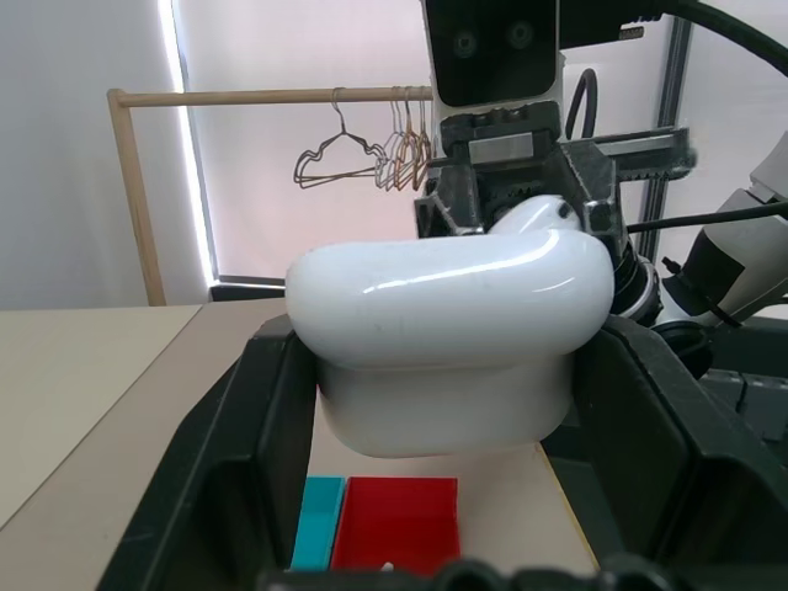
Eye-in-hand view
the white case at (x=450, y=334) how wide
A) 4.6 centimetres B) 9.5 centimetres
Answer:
A
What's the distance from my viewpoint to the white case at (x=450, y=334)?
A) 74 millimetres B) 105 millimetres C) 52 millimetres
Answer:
A
